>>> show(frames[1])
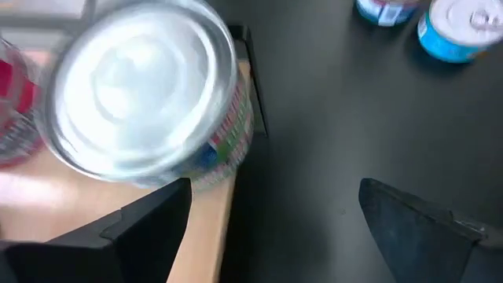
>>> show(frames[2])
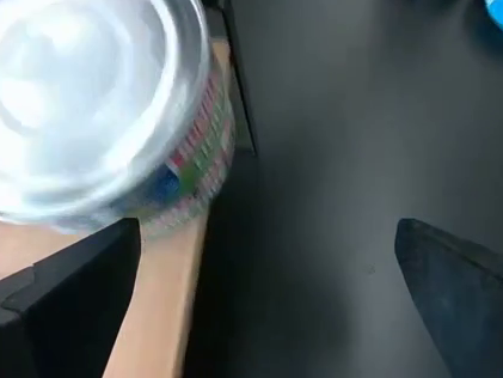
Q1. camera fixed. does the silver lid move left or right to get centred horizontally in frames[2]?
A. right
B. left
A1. A

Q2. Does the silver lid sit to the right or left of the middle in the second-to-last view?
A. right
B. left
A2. B

